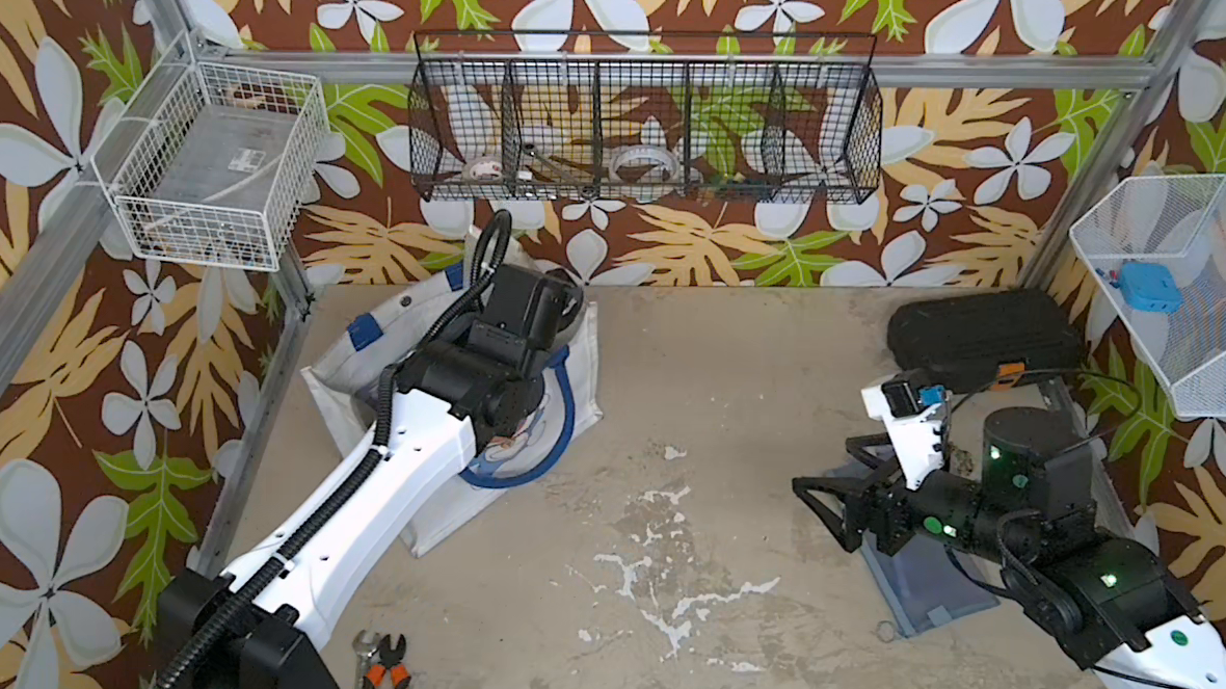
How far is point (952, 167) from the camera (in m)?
1.09
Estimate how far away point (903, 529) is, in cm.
64.1
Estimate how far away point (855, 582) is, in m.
0.93
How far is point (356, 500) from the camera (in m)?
0.48
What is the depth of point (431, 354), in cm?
57.7
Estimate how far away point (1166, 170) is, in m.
0.96
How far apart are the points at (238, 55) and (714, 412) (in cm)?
76.9
